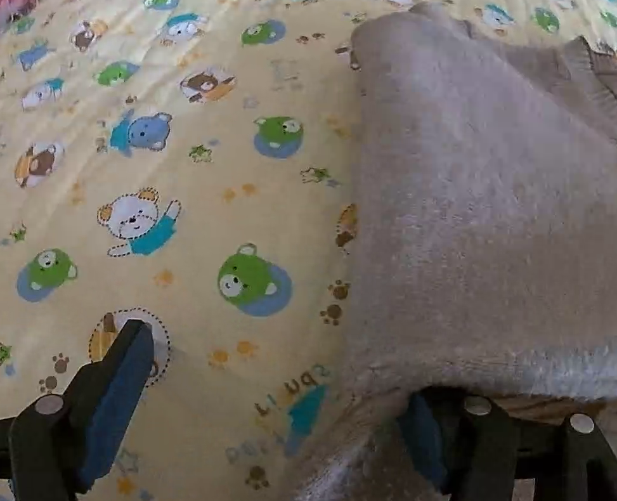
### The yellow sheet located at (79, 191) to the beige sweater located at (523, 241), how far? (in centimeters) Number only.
18.0

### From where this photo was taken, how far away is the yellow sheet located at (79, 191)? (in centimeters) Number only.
15.9

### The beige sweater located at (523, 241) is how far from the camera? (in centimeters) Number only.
10.5

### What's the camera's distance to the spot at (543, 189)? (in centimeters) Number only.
11.6

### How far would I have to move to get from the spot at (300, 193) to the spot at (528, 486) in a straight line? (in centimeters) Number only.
13.7

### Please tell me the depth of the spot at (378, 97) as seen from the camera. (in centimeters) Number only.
14.4

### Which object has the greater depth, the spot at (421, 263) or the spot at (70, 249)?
spot at (70, 249)

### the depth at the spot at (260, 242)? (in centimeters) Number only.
14.5

